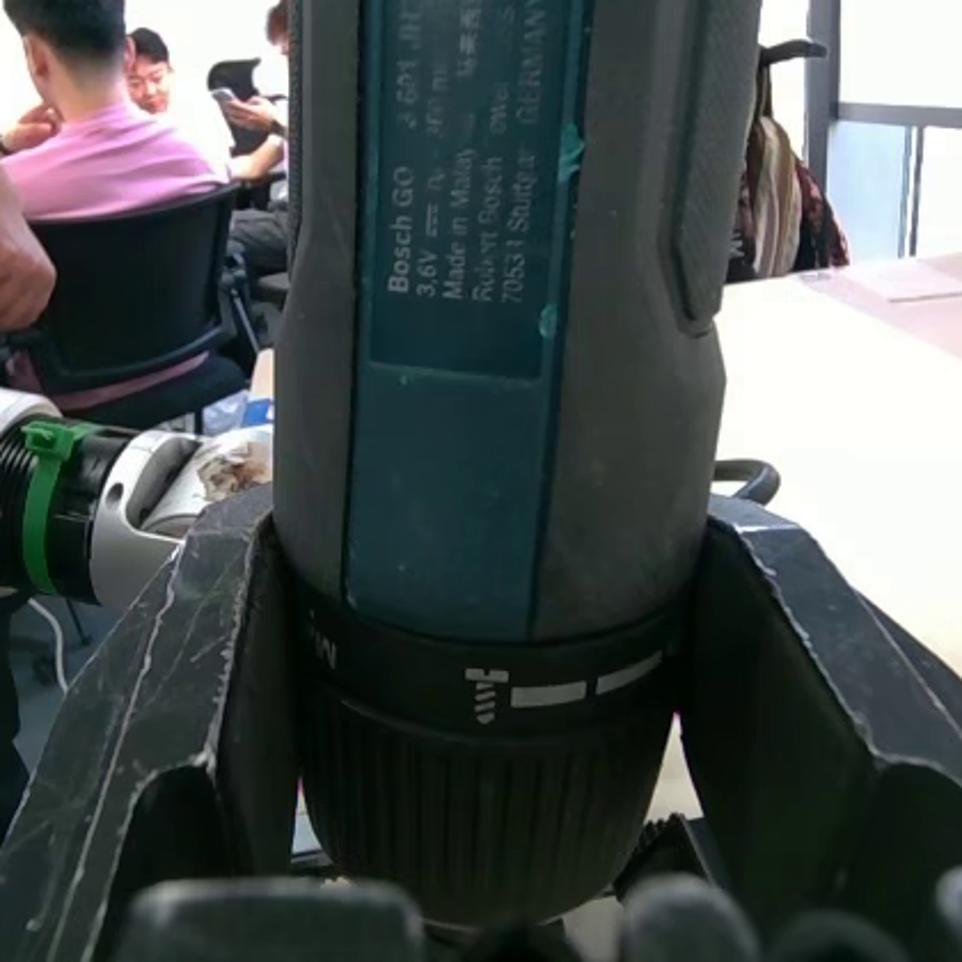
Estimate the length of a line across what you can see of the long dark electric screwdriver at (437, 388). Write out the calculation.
Physical size ≈ 3.5 cm
Edges: (279, 383), (721, 398)
Apparent size = √((721 − 279)² + (398 − 383)²) = 442 px
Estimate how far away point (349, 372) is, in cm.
6.8
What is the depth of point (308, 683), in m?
0.080
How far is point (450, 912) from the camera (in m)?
0.084
